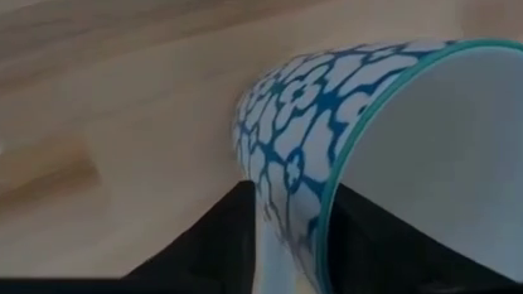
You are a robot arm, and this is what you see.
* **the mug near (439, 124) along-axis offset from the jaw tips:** 3.3cm
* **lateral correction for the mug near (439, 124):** right 5.1cm
